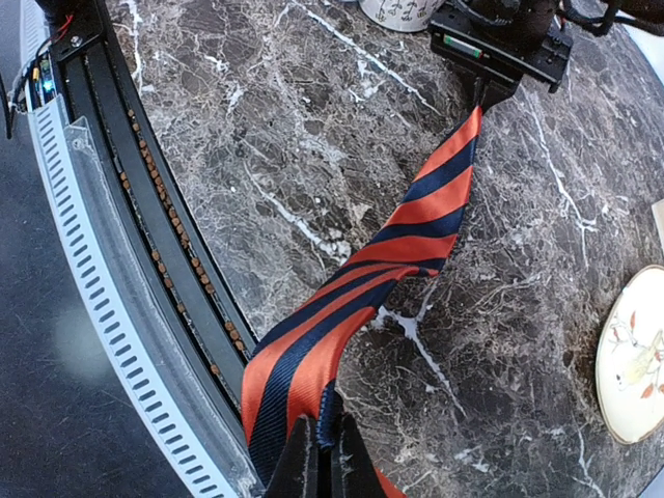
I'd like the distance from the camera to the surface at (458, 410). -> around 27.4 centimetres
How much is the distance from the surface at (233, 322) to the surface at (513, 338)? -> around 24.5 centimetres
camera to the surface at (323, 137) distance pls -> around 29.8 centimetres
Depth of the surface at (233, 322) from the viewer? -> around 27.5 centimetres
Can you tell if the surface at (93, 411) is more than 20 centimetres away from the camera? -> yes
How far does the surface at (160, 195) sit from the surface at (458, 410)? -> around 32.1 centimetres
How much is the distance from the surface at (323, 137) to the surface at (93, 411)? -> around 32.2 centimetres
